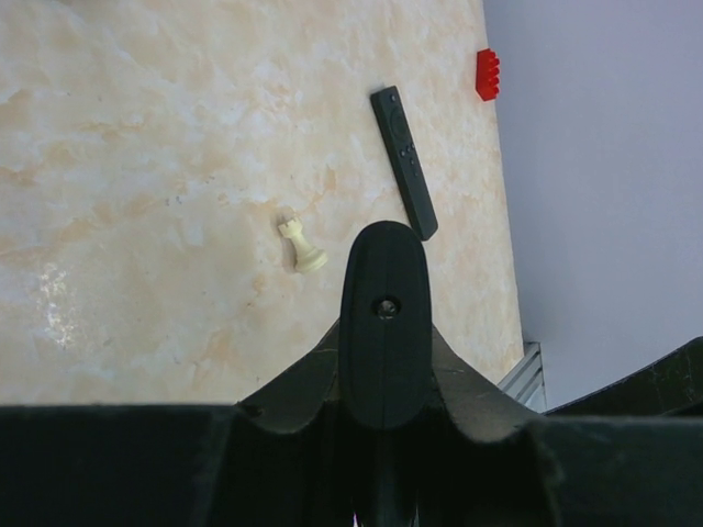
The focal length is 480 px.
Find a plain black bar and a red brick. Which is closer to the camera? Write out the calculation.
Plain black bar: at (405, 165), depth ≈ 45.7 cm
Red brick: at (486, 75), depth ≈ 66.4 cm
Compare the depths: 45.7 < 66.4
Answer: plain black bar
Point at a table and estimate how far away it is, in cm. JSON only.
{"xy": [108, 165], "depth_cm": 23.2}
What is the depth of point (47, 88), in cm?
21.2
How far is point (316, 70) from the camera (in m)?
0.373
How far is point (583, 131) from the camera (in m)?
0.719
